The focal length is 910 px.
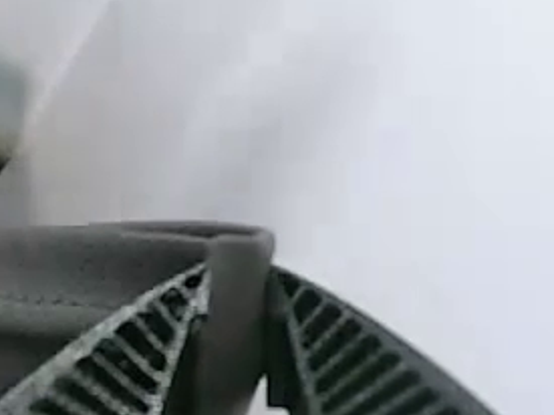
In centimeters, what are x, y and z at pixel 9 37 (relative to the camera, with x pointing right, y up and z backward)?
(-47.5, 30.2, -161.6)

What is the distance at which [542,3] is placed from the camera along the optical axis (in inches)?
31.32

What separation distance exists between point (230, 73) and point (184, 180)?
15.3 cm

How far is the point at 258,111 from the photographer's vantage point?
3.614 feet

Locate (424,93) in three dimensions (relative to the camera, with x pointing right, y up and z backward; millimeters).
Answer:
(142, 109, -873)

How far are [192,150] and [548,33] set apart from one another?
543mm

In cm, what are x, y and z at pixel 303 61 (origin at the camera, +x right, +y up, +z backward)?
(3.1, 17.2, -107.0)

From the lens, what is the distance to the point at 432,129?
0.845 metres

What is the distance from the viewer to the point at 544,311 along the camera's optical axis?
0.669 m

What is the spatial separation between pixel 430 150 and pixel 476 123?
0.054 meters

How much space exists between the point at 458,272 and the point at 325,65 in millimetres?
362

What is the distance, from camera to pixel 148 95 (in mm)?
1349

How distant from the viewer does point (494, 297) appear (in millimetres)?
710

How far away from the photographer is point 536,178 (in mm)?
722

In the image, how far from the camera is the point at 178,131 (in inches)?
48.74

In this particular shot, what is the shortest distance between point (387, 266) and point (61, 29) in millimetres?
999

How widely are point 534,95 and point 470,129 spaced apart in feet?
0.225

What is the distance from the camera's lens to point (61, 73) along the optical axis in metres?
1.669
